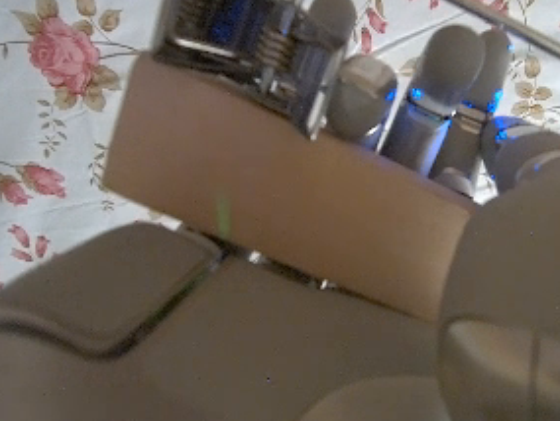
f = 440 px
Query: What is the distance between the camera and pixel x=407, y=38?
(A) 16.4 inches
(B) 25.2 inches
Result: A
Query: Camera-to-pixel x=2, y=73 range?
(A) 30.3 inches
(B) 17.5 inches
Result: B
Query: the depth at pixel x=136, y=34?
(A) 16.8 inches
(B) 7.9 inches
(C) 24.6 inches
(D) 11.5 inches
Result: A
